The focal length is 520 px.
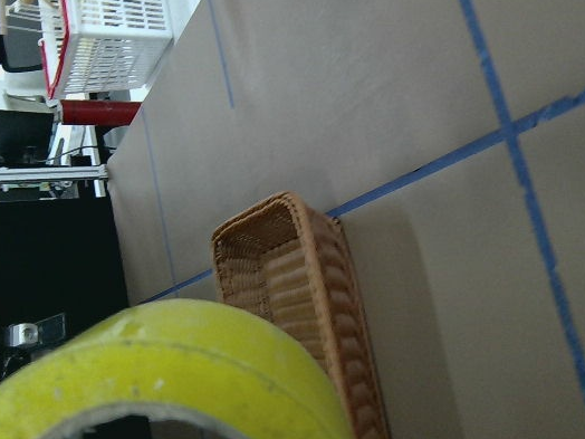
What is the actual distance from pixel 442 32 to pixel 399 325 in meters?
0.263

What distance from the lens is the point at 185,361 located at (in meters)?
0.104

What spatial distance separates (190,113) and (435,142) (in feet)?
1.831

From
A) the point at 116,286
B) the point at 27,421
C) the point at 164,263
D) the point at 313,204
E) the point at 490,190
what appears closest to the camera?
the point at 27,421

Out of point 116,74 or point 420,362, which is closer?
point 420,362

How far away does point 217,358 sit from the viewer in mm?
106

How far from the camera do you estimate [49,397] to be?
0.099m

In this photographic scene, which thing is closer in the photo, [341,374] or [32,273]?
[341,374]

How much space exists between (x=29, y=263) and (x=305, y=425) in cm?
138.3

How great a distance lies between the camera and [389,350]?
0.509 m

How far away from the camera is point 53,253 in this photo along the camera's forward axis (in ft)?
4.410

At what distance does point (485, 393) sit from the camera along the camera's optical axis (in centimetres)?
41.4

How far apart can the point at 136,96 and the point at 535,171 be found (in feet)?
3.914

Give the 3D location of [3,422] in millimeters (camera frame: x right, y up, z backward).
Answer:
(-55, -39, -98)

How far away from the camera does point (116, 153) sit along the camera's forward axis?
1349mm

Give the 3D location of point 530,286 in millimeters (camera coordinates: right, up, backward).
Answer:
(171, -48, -372)

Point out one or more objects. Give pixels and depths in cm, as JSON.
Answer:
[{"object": "tape", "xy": [210, 361], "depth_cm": 10.5}]

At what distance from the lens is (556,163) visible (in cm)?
34.7
